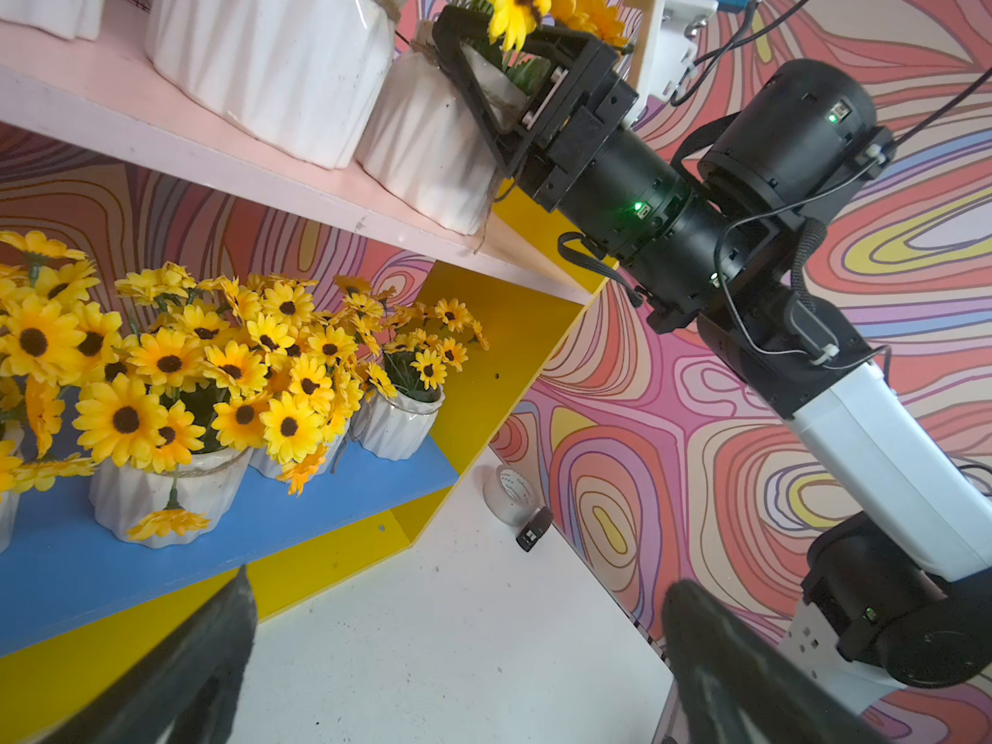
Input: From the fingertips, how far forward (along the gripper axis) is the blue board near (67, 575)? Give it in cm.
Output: 10.6 cm
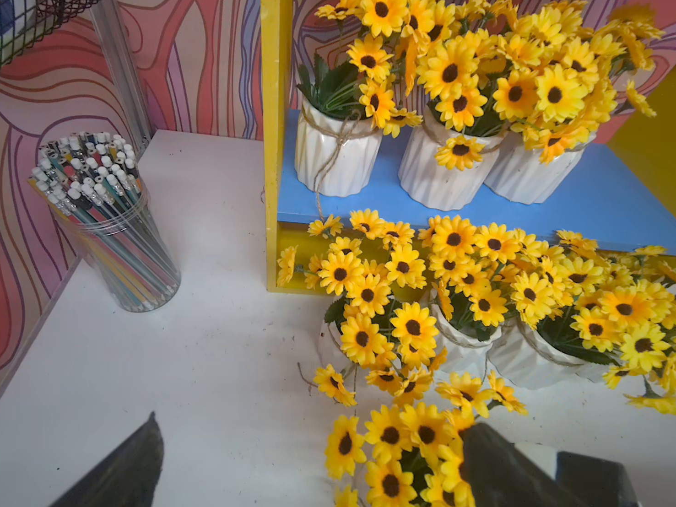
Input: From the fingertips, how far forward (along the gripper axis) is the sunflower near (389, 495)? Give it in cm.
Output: 4.1 cm
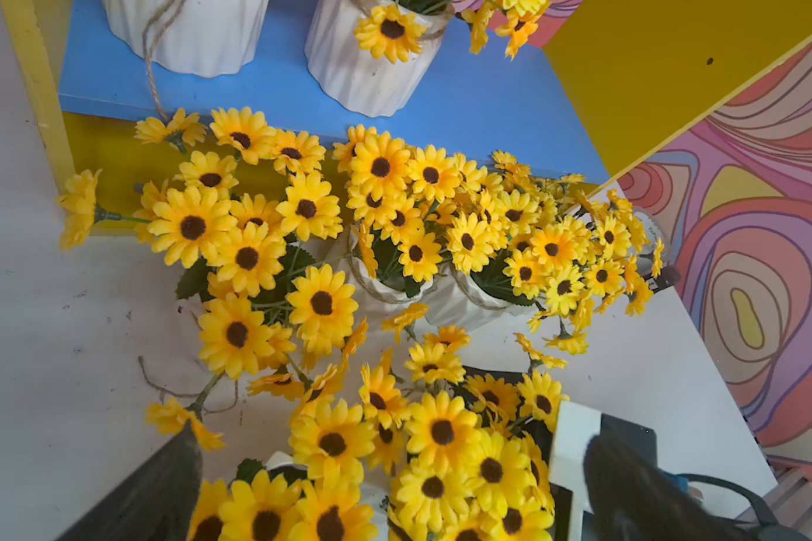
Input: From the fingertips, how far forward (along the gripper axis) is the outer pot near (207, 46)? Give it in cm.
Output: 18.8 cm
